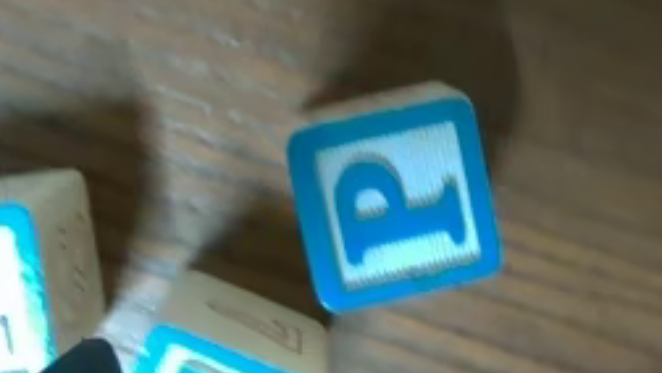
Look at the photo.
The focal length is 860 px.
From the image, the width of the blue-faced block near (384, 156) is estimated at 3.0 cm.
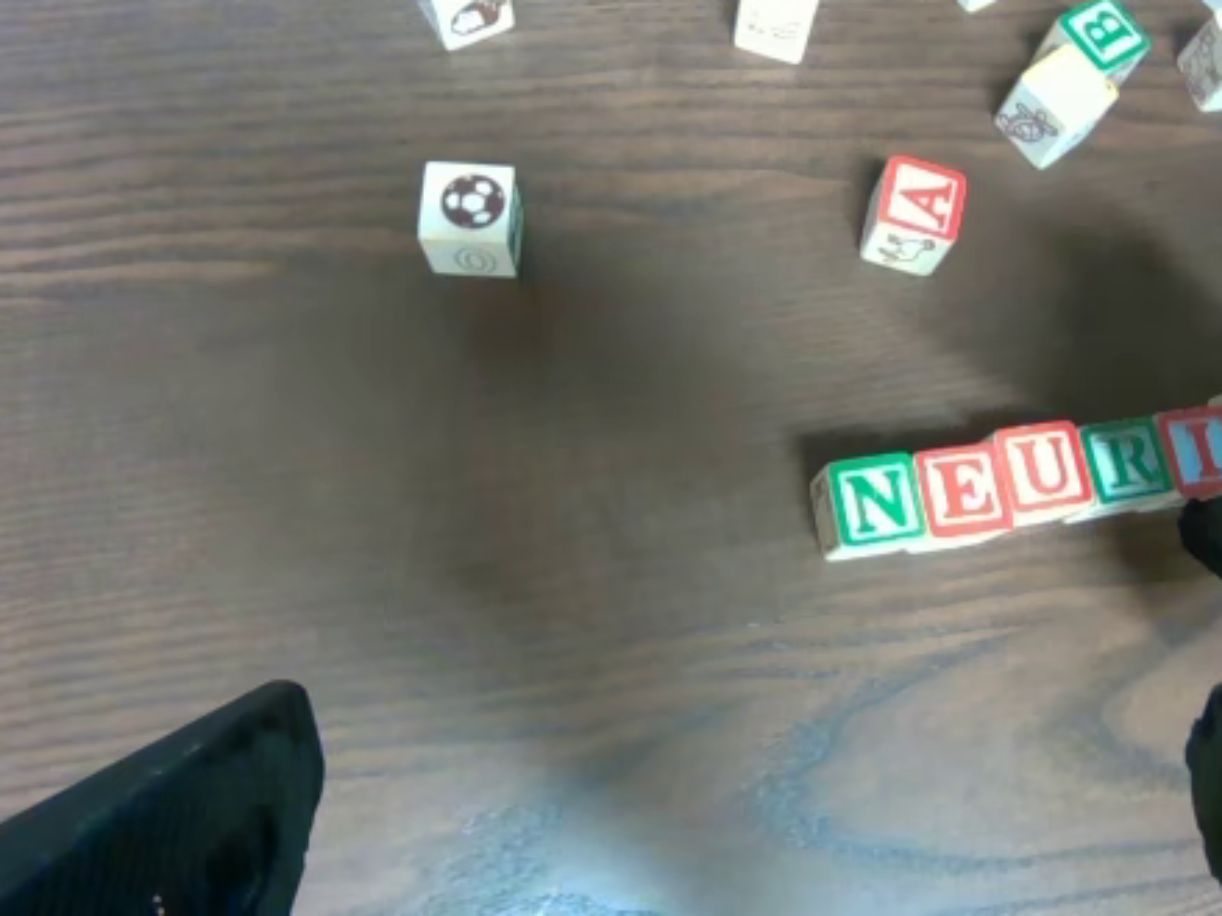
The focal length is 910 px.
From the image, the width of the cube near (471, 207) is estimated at 3.3 cm.
